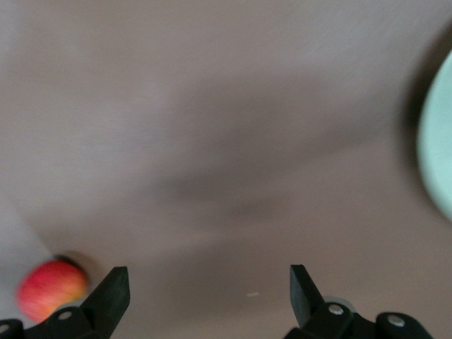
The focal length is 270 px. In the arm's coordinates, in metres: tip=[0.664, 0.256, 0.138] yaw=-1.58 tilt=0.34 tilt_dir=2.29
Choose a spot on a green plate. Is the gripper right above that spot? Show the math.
Green plate: pixel (435, 126)
Where the gripper would land: (249, 185)
Offset right in the image ≈ 0.151 m
Offset up in the image ≈ 0.070 m
Image right, in the arm's axes = (cos(yaw), sin(yaw)) = (cos(-1.58), sin(-1.58)) = (-0.009, -1.000)
Image up, in the arm's axes = (-sin(yaw), cos(yaw)) = (1.000, -0.009)
Move = offset right · image right + offset up · image up = 0.151 · (-0.009, -1.000) + 0.070 · (1.000, -0.009) = (0.069, -0.152) m
Goal = tip + move = (0.664, 0.256) + (0.069, -0.152) = (0.733, 0.104) m
Length of the move = √(0.069² + (-0.152)²) = 0.167 m
Lined up (within 0.02 m)? 0.167 ≥ 0.02, so no
